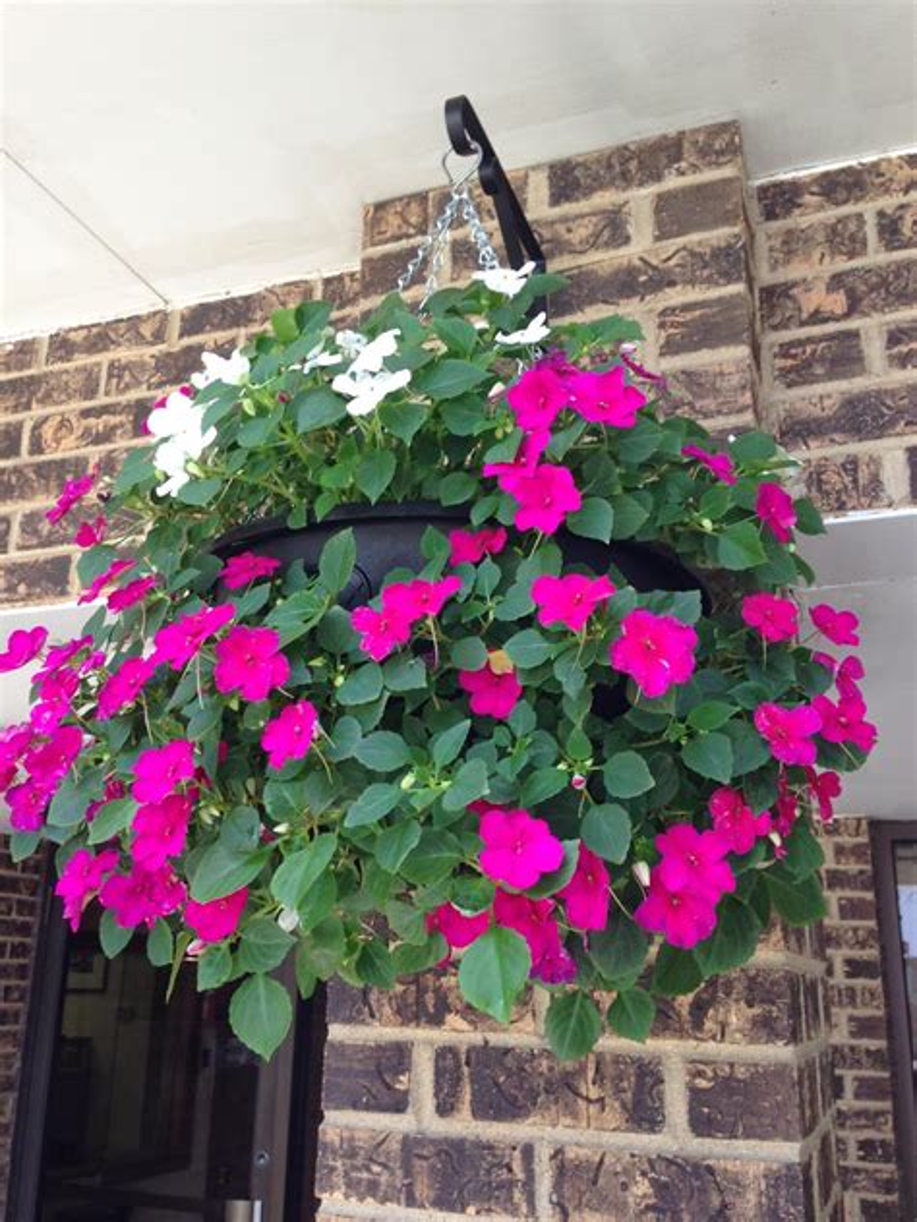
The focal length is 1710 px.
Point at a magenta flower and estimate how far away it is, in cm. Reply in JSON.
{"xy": [654, 652], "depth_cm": 100.4}
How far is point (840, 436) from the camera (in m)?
1.60
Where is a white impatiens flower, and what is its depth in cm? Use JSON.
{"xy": [368, 389], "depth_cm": 113.6}
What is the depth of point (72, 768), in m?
1.14
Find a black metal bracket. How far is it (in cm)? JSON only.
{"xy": [494, 182], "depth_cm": 148.9}
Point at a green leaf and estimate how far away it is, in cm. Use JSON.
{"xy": [496, 973], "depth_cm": 95.3}
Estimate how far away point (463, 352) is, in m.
1.21
